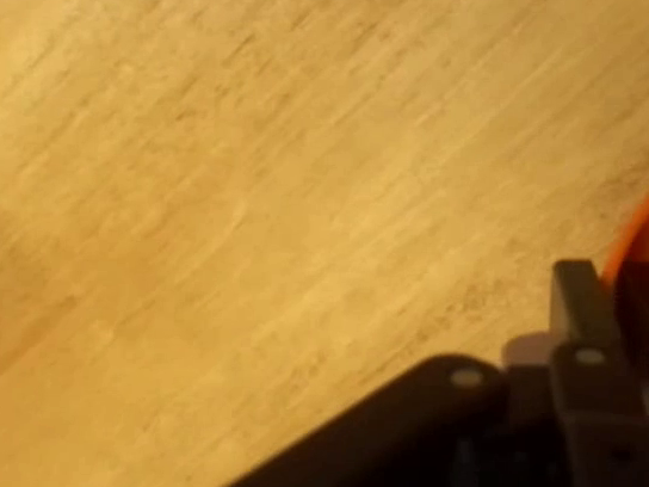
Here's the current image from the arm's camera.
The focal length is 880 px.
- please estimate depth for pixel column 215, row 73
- 27.4 cm
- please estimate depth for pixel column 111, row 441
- 30.5 cm
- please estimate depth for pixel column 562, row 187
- 24.2 cm
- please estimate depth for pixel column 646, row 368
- 14.5 cm
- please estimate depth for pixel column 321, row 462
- 10.4 cm
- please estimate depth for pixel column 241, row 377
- 28.6 cm
